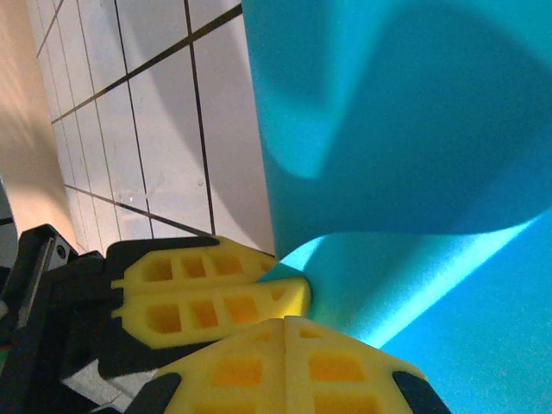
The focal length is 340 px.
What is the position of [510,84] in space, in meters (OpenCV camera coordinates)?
(0.048, -0.026, 0.069)

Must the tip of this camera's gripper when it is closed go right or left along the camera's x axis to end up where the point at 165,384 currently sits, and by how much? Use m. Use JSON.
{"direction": "left", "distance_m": 0.022}

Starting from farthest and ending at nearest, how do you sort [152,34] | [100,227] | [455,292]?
[100,227] → [152,34] → [455,292]

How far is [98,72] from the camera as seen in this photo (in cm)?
28.9

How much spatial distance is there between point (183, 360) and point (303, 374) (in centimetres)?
2.5

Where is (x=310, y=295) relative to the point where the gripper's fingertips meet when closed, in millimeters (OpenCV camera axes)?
(10, -4, 28)

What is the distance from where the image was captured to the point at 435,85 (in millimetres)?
79

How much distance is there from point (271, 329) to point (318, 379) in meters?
0.016

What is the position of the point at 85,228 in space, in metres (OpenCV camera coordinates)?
(-0.277, 0.025, 0.493)

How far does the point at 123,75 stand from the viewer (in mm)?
243

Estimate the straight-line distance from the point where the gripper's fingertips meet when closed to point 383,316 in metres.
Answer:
0.031

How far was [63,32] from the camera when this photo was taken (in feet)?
1.181

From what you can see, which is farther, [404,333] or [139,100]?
[139,100]

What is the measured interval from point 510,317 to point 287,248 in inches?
2.98

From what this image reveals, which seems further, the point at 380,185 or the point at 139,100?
the point at 139,100

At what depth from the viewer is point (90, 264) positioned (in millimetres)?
117

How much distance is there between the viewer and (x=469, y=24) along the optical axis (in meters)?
0.072

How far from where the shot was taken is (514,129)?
0.227 feet

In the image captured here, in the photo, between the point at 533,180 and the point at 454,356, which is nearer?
the point at 533,180

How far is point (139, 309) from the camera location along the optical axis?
10.4 centimetres

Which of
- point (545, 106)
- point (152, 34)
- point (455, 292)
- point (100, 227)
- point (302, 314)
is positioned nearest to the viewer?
point (545, 106)

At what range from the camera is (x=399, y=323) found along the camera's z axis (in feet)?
0.322

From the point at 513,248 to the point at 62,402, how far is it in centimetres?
12.0

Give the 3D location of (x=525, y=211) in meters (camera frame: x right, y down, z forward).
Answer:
(0.052, 0.000, 0.070)

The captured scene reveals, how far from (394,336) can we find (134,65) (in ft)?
0.727

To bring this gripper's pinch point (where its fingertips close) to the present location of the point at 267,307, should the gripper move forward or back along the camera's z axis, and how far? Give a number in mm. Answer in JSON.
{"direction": "forward", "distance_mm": 18}
